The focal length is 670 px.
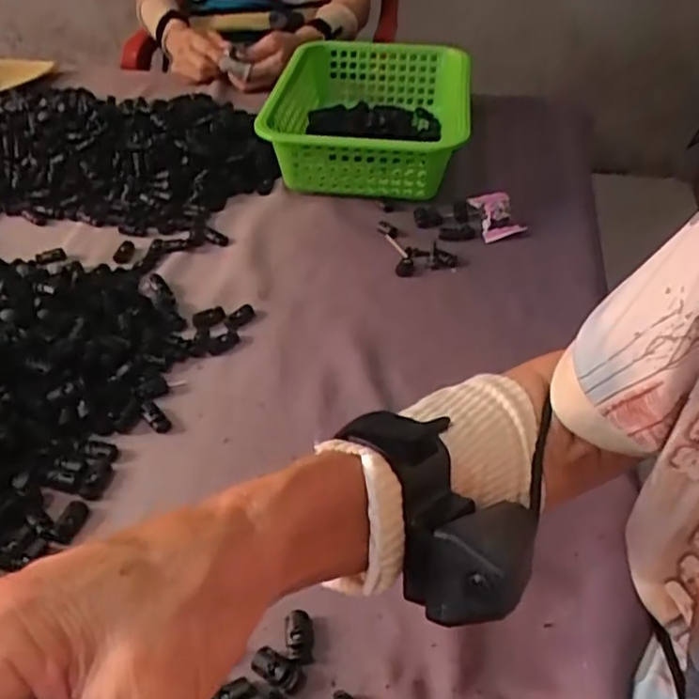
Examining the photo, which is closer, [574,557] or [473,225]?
[574,557]

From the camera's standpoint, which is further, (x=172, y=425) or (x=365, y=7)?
(x=365, y=7)

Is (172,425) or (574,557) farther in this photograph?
(172,425)

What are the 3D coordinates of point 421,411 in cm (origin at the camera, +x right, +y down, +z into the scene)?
(3.3, 2.8, 30.6)

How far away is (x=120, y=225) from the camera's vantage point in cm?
68.9

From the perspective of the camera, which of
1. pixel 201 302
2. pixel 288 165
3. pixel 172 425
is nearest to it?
pixel 172 425

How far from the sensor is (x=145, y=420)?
494 millimetres

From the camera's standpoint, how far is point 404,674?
1.195ft

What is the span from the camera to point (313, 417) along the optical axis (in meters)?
0.514

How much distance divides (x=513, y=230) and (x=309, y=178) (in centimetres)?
22.8

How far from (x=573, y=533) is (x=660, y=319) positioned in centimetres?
20.6

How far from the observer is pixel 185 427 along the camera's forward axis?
0.500 m

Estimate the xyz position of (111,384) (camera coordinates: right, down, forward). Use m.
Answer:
(-0.179, 0.027, 0.504)

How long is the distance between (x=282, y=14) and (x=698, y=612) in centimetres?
104.9

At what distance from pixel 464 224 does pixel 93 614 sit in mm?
611

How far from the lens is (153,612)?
0.168 meters

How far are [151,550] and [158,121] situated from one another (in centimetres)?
68.2

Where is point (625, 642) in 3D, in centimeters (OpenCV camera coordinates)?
(15.3, 16.2, 37.1)

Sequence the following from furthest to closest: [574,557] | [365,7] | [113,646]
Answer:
[365,7] > [574,557] > [113,646]

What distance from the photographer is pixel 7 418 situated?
0.463m

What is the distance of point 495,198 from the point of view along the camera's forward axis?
27.57 inches

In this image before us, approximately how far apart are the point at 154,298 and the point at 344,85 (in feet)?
1.539

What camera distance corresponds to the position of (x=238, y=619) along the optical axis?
0.600 feet
